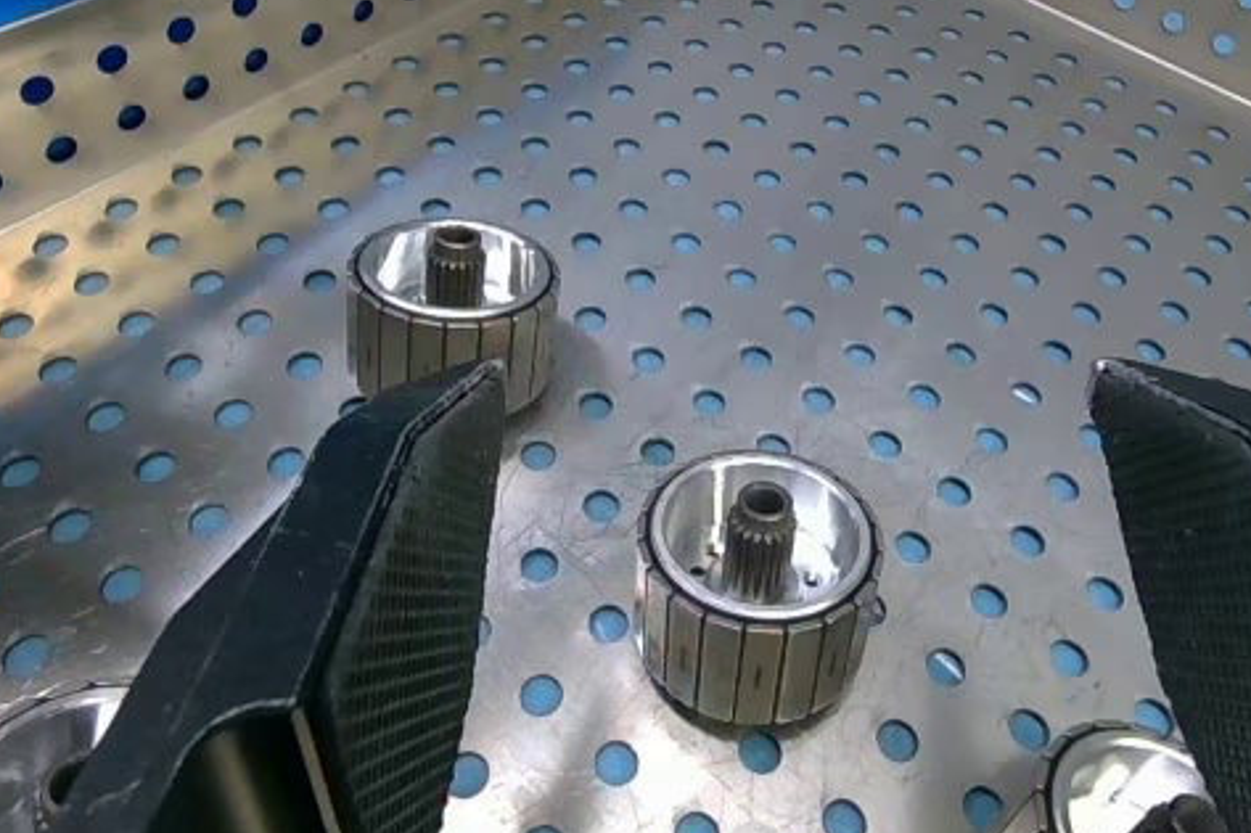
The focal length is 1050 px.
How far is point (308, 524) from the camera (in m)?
0.071
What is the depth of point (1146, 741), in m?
0.139
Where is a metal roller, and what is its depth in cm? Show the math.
Position in the image: (757, 546)
Edges: (759, 453), (759, 723)
Span in the image = 723 - 453 = 270 px
True span ≈ 4.0 cm
Distance = focal length · true span / span in the image = 1050 · 4.0 / 270 = 15.6 cm
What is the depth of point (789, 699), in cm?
14.8
